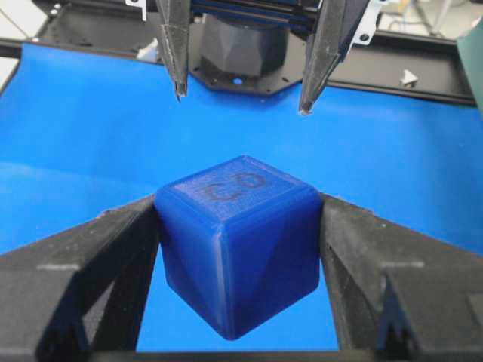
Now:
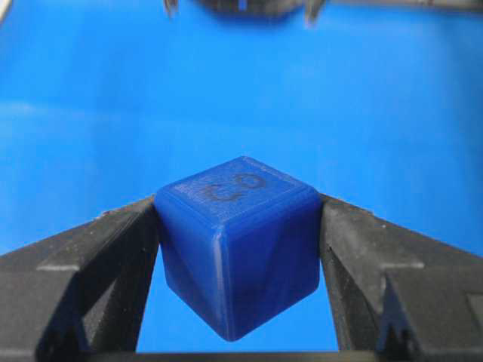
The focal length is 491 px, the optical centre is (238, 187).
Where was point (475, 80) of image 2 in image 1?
[455, 168]
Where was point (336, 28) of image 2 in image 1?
[326, 113]
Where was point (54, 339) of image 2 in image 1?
on the gripper
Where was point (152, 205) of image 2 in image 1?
on the gripper
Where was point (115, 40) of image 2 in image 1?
[118, 112]
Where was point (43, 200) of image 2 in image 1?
hidden
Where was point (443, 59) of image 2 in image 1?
[425, 146]
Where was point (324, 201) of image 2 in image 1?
on the gripper
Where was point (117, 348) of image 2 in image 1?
on the gripper
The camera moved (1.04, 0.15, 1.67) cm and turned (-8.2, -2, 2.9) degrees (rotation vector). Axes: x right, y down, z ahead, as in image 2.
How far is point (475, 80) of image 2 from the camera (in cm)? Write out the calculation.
In image 1: (455, 168)
Lens distortion: small
Without the rotation = (455, 168) rotated by (8.2, 2, -2.9) degrees = (477, 84)
Shift in y = 84 - 80 = 4 px, too small to triangulate
Depth ~ 60.9 cm
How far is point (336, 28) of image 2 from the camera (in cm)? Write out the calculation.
In image 1: (326, 113)
Lens distortion: small
Without the rotation = (326, 113) rotated by (8.2, 2, -2.9) degrees = (341, 33)
Shift in x = 341 - 336 = 5 px, too small to triangulate
Depth ~ 64.5 cm
